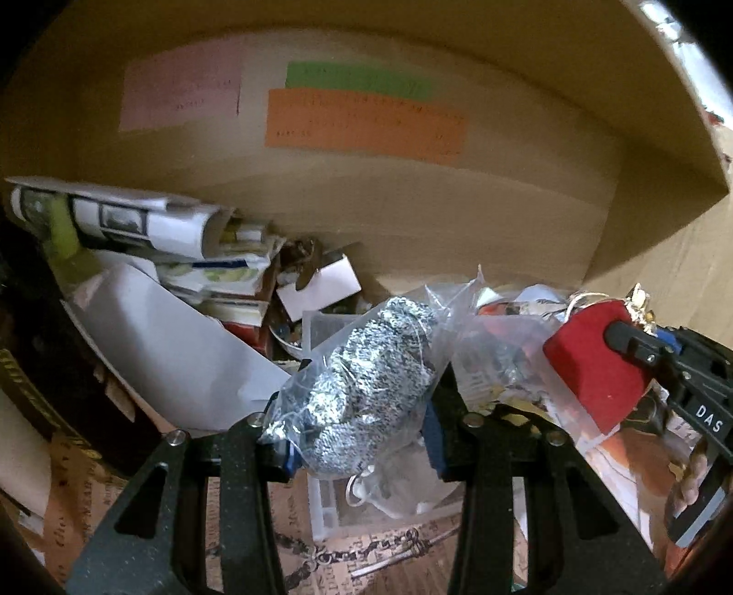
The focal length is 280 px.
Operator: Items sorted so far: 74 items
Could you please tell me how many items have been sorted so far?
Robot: So far, 74 items have been sorted.
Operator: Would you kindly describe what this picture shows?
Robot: Black gripper jaws are around a clear plastic bag with a shiny silver item inside, in front of a cluttered surface with papers, a translucent container and a red pouch, while another black gripper marked "DAS" is near the pouch on the right.
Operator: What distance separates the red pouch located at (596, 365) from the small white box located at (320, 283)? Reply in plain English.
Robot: Looks like 8.9 inches.
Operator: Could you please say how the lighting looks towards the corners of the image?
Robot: Darker than the middle
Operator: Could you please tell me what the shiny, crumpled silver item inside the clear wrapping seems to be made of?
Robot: Crumpled metallic foil
